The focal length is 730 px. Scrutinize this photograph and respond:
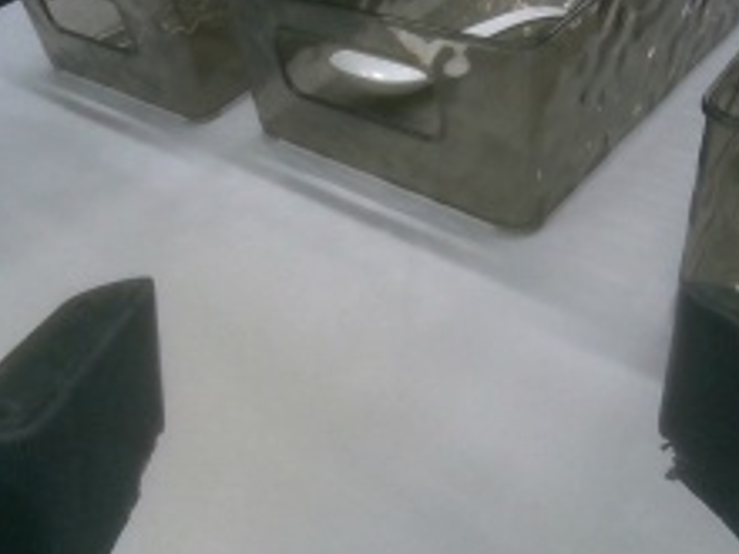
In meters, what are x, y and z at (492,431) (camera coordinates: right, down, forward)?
(0.035, 0.045, 0.213)

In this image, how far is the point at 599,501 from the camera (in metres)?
0.193

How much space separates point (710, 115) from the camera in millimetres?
182

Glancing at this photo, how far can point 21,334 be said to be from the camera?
269 mm

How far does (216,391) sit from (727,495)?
0.597 ft

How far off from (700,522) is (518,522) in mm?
45

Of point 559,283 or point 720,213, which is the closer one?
point 720,213

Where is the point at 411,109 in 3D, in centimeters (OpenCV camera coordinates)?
(1.5, -6.1, 26.4)

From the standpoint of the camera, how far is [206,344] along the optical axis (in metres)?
0.253

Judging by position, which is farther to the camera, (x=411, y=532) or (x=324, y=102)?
(x=324, y=102)

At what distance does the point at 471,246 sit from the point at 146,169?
6.42 inches

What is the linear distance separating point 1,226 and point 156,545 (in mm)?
189

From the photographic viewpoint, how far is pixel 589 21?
0.773 feet

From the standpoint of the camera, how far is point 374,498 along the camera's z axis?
0.202 m

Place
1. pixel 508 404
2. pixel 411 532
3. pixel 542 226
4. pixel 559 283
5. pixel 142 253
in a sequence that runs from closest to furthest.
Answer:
pixel 411 532, pixel 508 404, pixel 559 283, pixel 542 226, pixel 142 253

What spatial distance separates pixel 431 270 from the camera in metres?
0.265

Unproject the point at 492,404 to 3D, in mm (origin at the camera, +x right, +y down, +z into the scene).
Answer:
(36, 38, 220)

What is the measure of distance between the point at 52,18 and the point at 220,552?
12.73 inches

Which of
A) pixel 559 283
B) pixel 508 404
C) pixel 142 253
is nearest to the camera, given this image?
pixel 508 404

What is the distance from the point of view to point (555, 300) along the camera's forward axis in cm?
24.6

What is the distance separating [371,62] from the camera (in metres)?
0.264

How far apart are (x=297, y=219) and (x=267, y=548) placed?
0.140m
